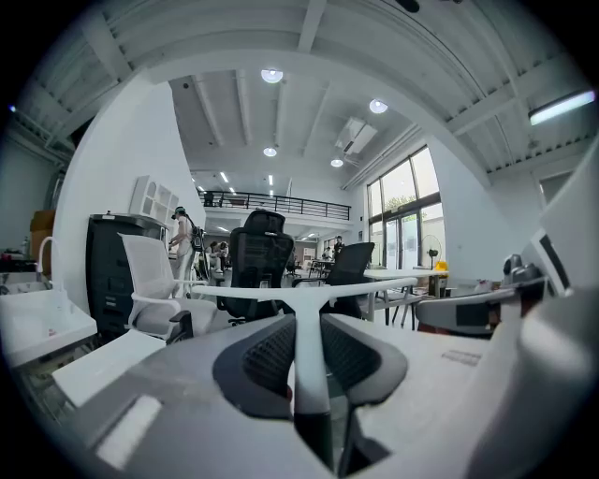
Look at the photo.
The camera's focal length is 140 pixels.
measured depth of the spot at (234, 181) ... 5.98 m
the spot at (212, 123) range from camera ... 3.81 m
Euclidean the spot at (234, 181)–the spot at (190, 337) ... 7.11 m
camera depth of the spot at (190, 337) ... 0.32 m
camera range to the spot at (381, 238) ... 4.88 m
estimated depth of the spot at (282, 207) ... 6.01 m
d(the spot at (282, 207), the spot at (212, 123)) ... 4.41 m
